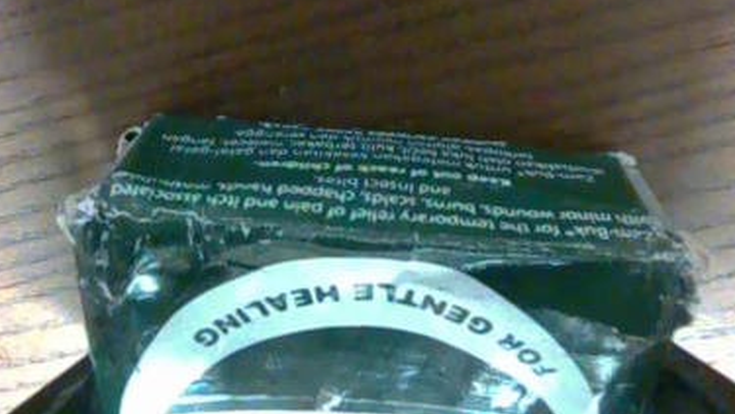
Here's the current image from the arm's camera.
depth from camera for the white round label near <359, 371>
In inches, please.
2.7 in
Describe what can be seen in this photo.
A worn, dark green Zam-Buk box is seen up close and upside down against a brown, streaked surface. Small white print covers one side, and a pale curved band on another side reads "FOR GENTLE HEALING". Dark shapes show at the bottom corners of the view.
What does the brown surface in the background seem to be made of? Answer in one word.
Wood
Straight-line distance, the white round label near <359, 371> to point <465, 409>, in inches?
0.5 in
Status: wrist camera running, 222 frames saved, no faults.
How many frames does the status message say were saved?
222 frames
